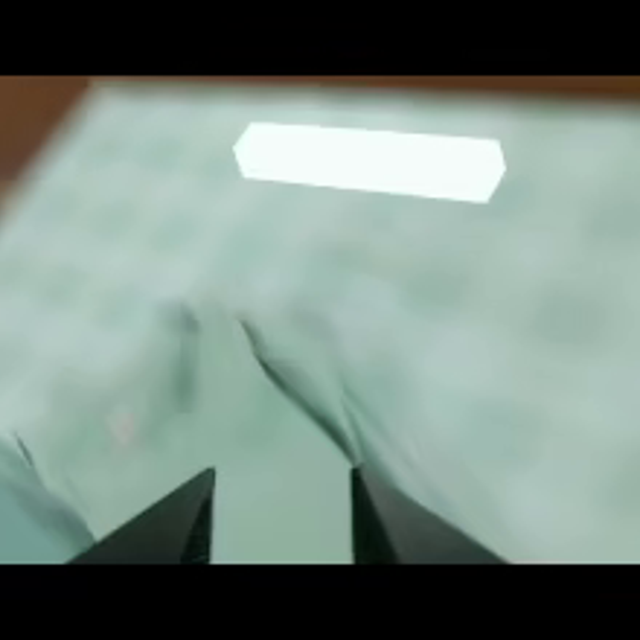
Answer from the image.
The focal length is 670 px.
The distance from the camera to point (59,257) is 59.5cm.
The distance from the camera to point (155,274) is 52.7cm.
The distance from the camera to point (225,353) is 45.8cm.
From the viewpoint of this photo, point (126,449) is 45.7cm away.
